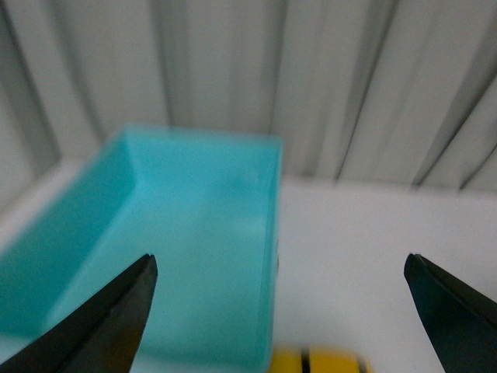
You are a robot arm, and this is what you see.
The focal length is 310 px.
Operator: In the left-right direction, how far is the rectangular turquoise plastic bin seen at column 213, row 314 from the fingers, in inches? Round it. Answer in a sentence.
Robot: The lateral move that lines the hand up with the rectangular turquoise plastic bin seen at column 213, row 314 is 2 in to the left.
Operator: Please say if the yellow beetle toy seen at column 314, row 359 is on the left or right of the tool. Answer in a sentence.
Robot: To line up with the yellow beetle toy seen at column 314, row 359, the gripper must shift right.
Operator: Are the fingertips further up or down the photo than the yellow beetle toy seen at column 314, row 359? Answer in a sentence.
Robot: The fingertips are further up in the photo.
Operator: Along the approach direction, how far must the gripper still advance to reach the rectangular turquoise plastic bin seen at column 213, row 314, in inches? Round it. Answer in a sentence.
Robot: To be level with the rectangular turquoise plastic bin seen at column 213, row 314, the gripper must still advance 6 in.
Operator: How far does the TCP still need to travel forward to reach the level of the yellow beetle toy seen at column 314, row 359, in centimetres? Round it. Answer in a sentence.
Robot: Moving straight along its axis, the tool tip reaches the level of the yellow beetle toy seen at column 314, row 359 after 8 cm.
